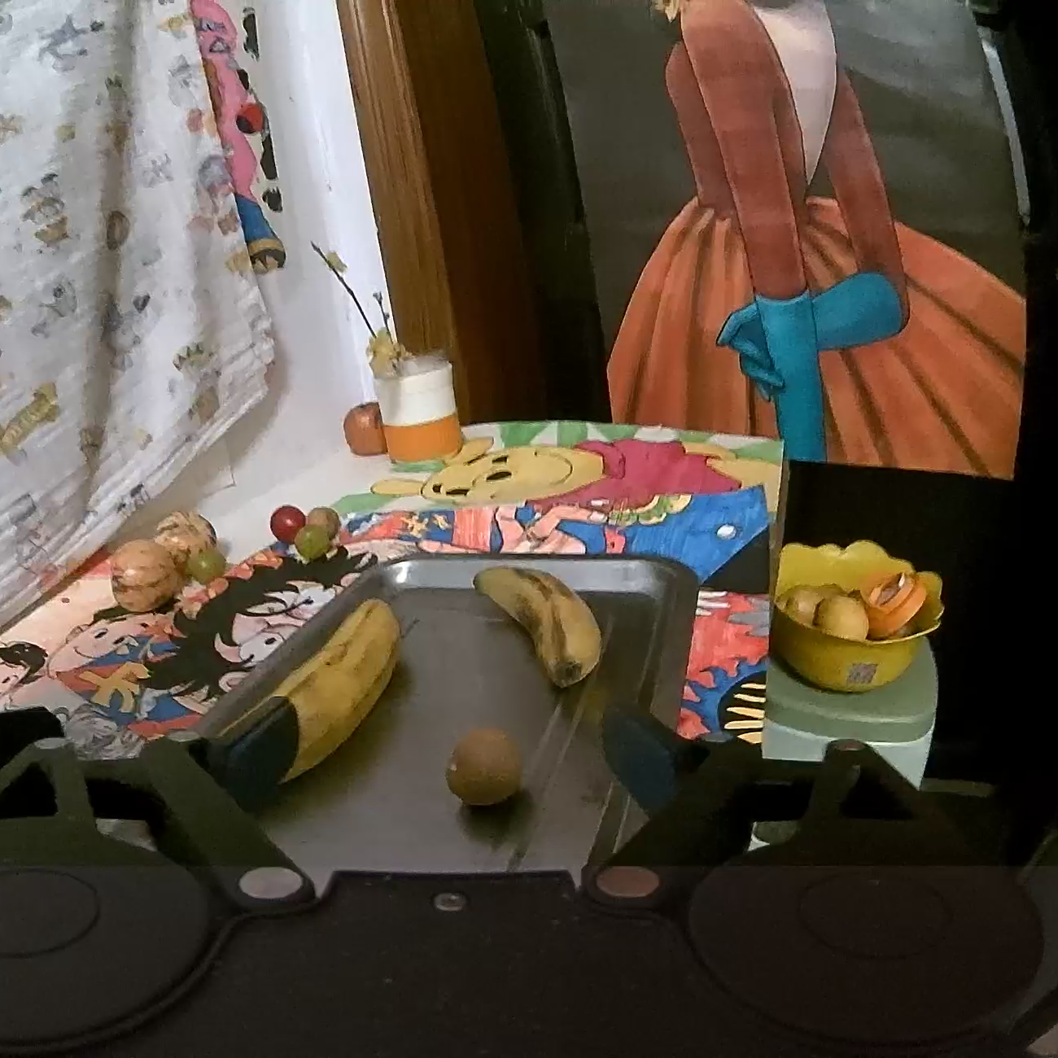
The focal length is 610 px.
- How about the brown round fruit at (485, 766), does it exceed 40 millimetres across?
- no
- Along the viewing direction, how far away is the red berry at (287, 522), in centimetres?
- Close to 48.8 centimetres.
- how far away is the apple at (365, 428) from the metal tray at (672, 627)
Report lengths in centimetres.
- approx 49.3 centimetres
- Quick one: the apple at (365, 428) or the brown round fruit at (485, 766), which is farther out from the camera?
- The apple is more distant.
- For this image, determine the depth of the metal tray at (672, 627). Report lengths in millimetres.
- The depth is 268 millimetres.
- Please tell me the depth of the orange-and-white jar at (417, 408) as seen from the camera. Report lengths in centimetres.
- That's 60.3 centimetres.
